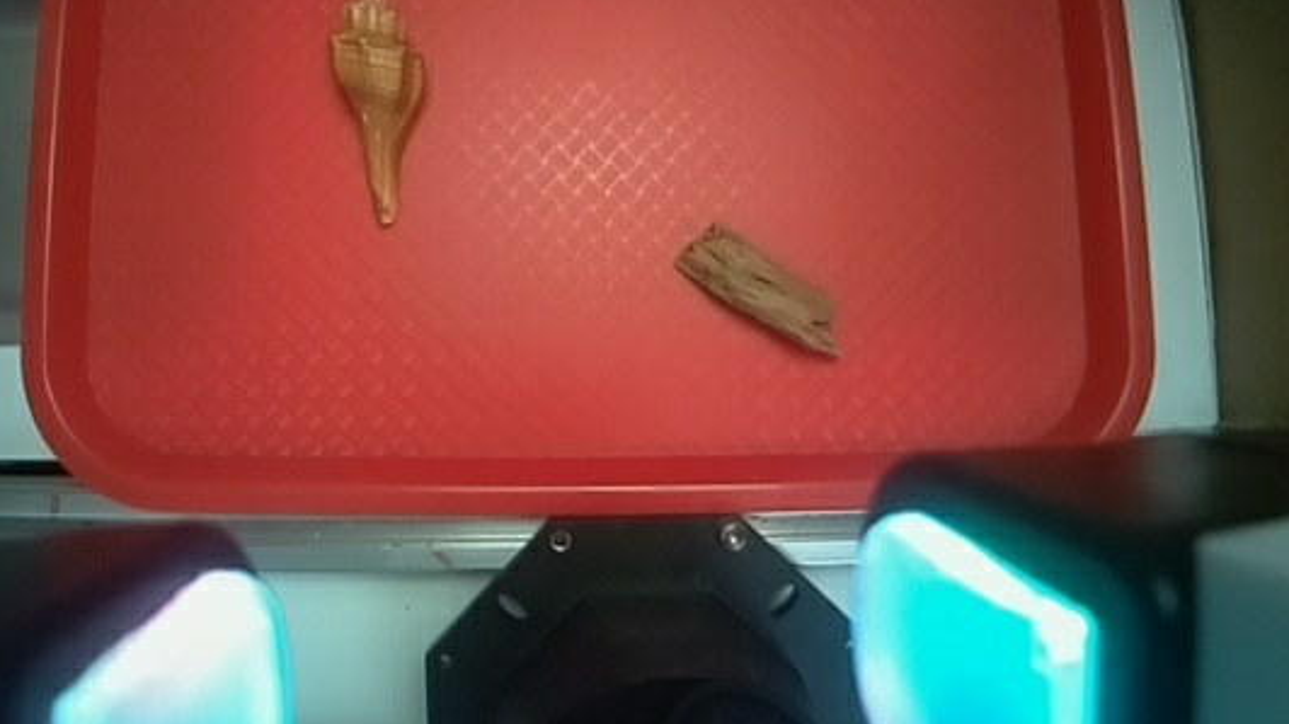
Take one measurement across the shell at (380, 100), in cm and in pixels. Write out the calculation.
Physical span ≈ 2.8 cm
Edge pixels: (352, 109), (424, 88)
Span in pixels = √((424 - 352)² + (109 - 88)²) = 75 px
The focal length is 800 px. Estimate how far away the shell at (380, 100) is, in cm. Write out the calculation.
Distance from the camera = focal length · physical span / span in pixels = 800 · 2.8 / 75 = 29.9 cm
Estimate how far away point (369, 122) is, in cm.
30.2
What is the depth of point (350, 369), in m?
0.303
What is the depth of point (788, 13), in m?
0.319
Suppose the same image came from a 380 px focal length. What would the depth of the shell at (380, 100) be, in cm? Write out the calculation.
Distance from the camera = focal length · physical span / span in pixels = 380 · 2.8 / 75 = 14.2 cm
